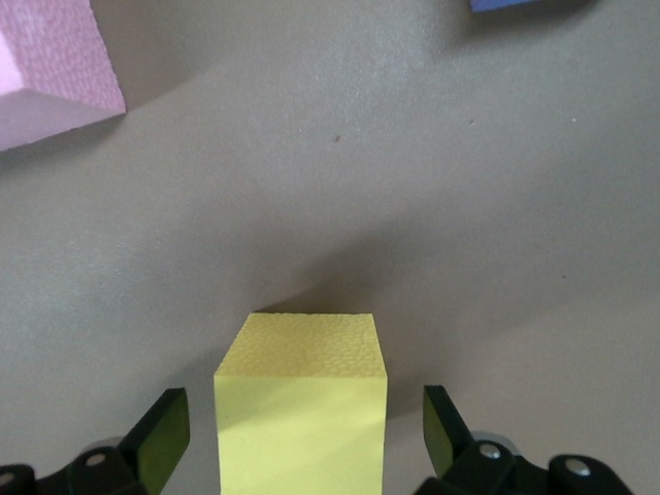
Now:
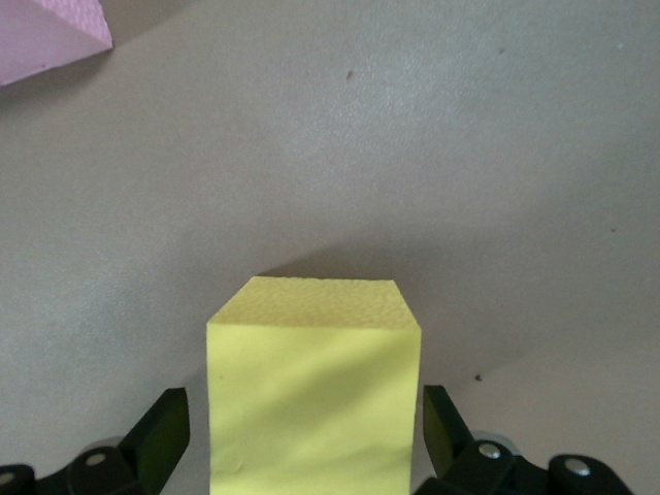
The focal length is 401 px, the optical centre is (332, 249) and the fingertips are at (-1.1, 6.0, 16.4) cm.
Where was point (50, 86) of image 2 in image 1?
[70, 144]
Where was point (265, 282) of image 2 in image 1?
[261, 320]
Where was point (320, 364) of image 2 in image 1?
[306, 405]
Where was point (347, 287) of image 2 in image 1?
[330, 324]
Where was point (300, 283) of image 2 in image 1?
[291, 320]
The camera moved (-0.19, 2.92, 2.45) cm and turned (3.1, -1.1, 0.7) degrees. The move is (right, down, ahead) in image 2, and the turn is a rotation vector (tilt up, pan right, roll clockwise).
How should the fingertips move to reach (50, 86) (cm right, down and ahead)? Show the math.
Same point in image 1: (70, 144)
Lens distortion: small
Without the rotation = (70, 144) rotated by (-3.1, 1.1, -0.7) degrees = (83, 171)
Shift in y = 171 - 86 = 85 px
Pixels from centre = 171 - 249 = -78 px
Depth = (focal length * move down - pixels from centre * move ahead) / shift = (401 * 2.92 - (-78) * 2.45) / 85 = (1170.92 - (-191.1)) / 85 = 1362.02 / 85 = 16.0 cm
Right of the camera ≈ -11.4 cm
Down from the camera ≈ -6.6 cm
Offset = (right, down, depth) - fingertips = (-11.4, -6.6, 16.0) - (-1.1, 6.0, 16.4) = (-10.3, -12.6, -0.4) cm
If I closed now, would that point be between the fingertips? no
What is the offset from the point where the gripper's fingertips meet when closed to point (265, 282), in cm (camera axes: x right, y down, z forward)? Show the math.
Same point in image 1: (261, 320)
Lens distortion: small
Without the rotation = (261, 320) rotated by (-3.1, 1.1, -0.7) degrees = (269, 343)
Shift in y = 343 - 282 = 61 px
Pixels from centre = 343 - 249 = 94 px
Depth = (focal length * move down - pixels from centre * move ahead) / shift = (401 * 2.92 - 94 * 2.45) / 61 = (1170.92 - 230.3) / 61 = 940.62 / 61 = 15.4 cm
Right of the camera = (x - centre x) * depth / focal length = (265 - 332) * 15.4 / 401 = -2.6 cm
Down from the camera = (y - centre y) * depth / focal length = (282 - 249) * 15.4 / 401 = 1.3 cm
Offset = (right, down, depth) - fingertips = (-2.6, 1.3, 15.4) - (-1.1, 6.0, 16.4) = (-1.5, -4.7, -1.0) cm
If I closed now, would that point be between the fingertips? no
